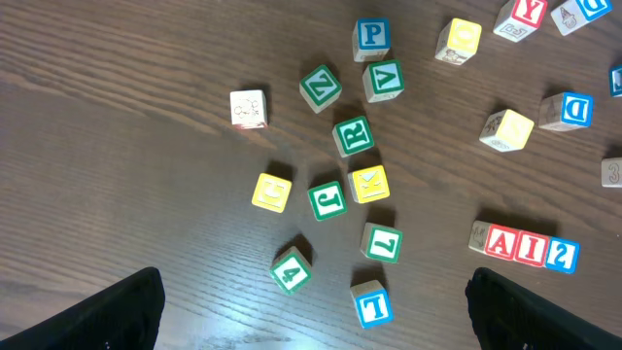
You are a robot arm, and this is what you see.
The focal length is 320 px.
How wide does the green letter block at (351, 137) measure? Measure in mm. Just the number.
33
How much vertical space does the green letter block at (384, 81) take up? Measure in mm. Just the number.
31
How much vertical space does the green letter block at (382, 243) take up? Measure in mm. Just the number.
30
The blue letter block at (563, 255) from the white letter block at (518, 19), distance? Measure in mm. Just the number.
229
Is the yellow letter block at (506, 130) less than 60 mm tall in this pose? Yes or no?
yes
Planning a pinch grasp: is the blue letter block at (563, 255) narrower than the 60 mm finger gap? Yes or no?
yes
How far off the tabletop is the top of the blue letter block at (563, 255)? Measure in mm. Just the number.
31
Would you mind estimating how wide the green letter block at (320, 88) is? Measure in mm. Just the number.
33
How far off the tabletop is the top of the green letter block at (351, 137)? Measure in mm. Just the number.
30
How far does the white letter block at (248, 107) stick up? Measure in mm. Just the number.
31
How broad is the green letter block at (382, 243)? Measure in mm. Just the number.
35
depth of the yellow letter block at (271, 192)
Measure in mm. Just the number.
289
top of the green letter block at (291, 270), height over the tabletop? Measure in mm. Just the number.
30
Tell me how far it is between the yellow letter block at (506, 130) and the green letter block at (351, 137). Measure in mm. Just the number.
149
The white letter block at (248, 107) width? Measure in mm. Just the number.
31
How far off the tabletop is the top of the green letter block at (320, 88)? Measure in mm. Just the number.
31
